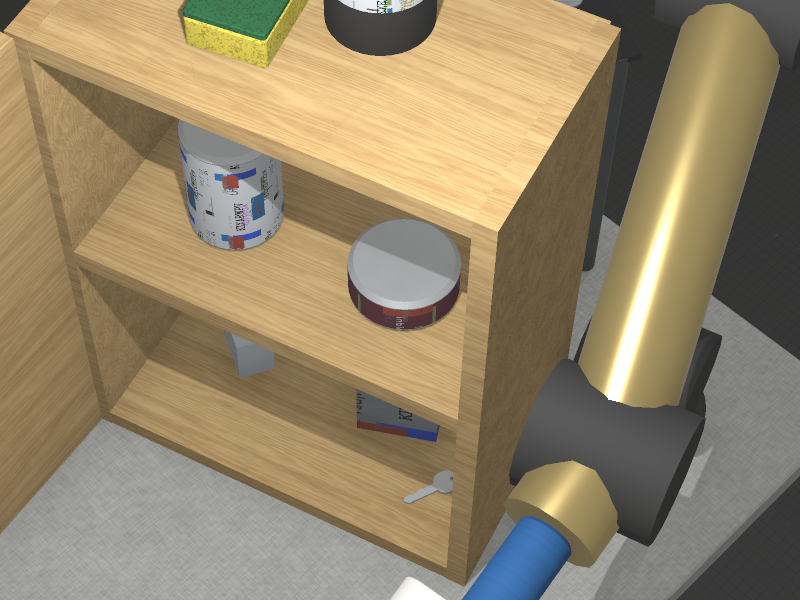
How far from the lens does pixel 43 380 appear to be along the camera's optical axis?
1.462 meters

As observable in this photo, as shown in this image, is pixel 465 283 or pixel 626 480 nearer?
pixel 626 480

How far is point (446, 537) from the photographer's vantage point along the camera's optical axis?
4.960ft

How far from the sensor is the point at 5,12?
9.420 ft

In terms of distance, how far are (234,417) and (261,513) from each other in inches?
3.59

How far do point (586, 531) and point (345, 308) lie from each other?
0.987 feet

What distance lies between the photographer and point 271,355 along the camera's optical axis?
1.589 m

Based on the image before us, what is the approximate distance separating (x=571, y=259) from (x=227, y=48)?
1.107 feet

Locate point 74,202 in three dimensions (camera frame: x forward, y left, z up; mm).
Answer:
(1355, 245, 73)

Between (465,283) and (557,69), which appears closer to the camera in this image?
(557,69)

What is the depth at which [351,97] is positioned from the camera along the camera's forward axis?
1.170m

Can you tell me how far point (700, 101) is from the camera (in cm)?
119.0

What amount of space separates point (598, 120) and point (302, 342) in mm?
276

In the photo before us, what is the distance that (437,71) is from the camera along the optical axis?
3.884 ft

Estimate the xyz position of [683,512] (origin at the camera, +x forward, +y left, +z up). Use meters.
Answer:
(1.548, -0.244, -0.183)

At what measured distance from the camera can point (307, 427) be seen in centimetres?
157.2

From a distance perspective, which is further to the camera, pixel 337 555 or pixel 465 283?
pixel 337 555
